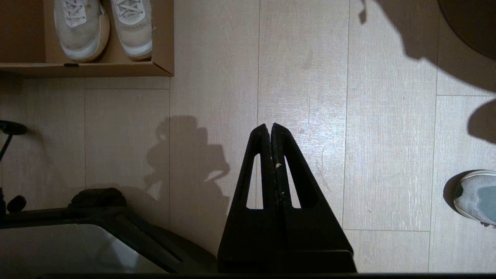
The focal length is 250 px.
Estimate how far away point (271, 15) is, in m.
0.560
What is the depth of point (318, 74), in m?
0.565
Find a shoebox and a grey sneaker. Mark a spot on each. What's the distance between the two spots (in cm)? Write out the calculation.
Shoebox: pixel (116, 69), depth ~ 50.2 cm
Grey sneaker: pixel (476, 197), depth ~ 51.3 cm
Offset in the image plane ~ 78.6 cm
Depth offset = 51.3 - 50.2 = 1.1 cm
Total distance = sqrt(offset in the image plane**2 + depth offset**2) = sqrt(78.6**2 + 1.1**2) = 78.6 cm
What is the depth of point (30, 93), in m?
0.594
